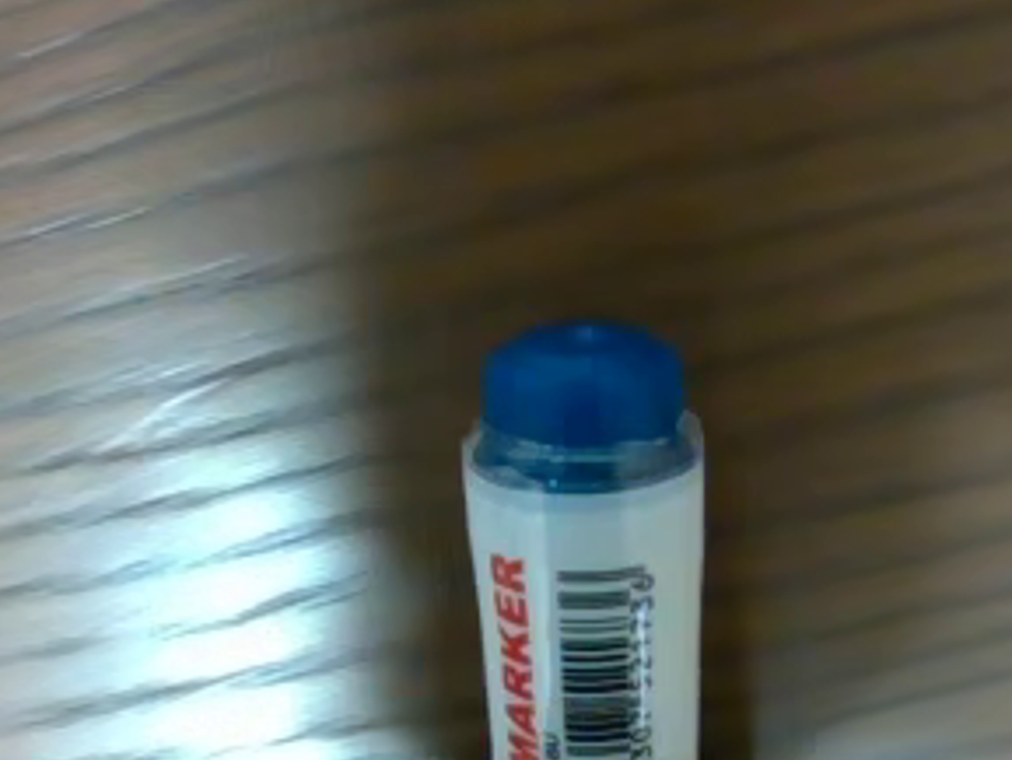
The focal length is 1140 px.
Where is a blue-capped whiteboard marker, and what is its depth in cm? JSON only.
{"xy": [586, 436], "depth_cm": 7.3}
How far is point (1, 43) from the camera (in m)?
0.08
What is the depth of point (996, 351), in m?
0.08
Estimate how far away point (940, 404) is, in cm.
8.4
